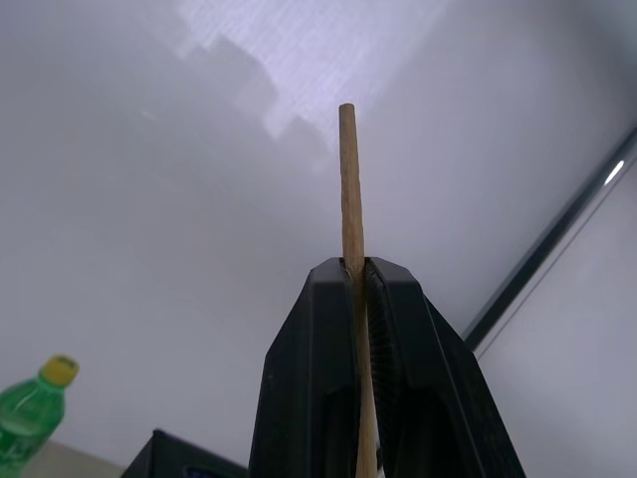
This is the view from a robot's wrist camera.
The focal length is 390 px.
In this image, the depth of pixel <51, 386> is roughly 41.0 centimetres.
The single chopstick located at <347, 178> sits 10.9 centimetres from the camera.
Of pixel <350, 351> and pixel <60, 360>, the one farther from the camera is pixel <60, 360>.
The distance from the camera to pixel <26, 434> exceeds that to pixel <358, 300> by 30.4 centimetres.
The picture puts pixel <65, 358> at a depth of 43.8 centimetres.
